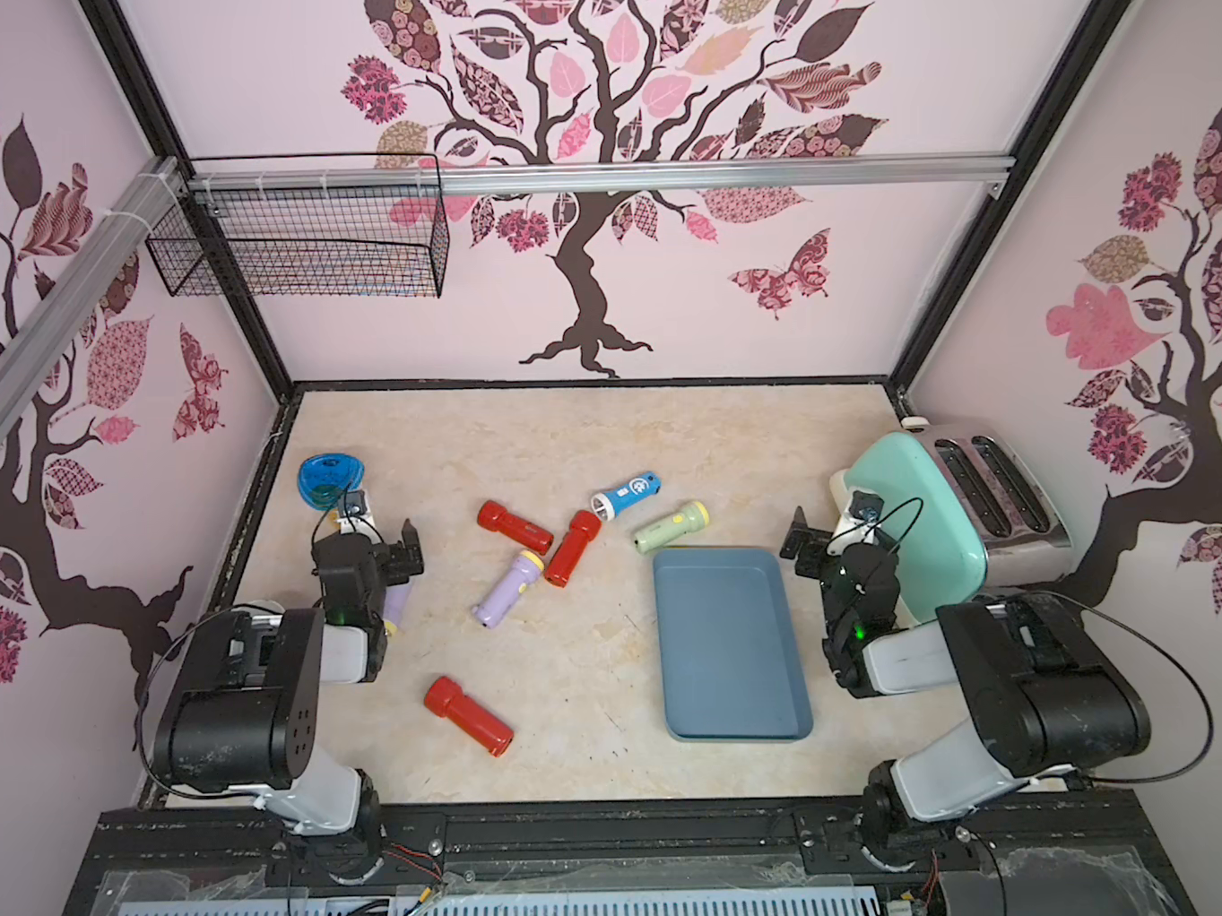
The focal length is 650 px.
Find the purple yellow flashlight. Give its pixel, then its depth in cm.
(528, 566), 95.2 cm
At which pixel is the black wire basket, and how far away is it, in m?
(316, 226), 0.962 m
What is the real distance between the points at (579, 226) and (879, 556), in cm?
66.0
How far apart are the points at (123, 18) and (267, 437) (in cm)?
66.4
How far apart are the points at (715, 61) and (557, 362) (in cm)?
56.9
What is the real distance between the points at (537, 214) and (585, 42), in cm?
25.9
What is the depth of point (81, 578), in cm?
76.4
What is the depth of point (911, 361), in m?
1.22
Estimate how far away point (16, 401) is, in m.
0.63
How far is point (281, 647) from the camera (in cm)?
49.6
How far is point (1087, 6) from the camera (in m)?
0.80
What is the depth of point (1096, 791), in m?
0.82
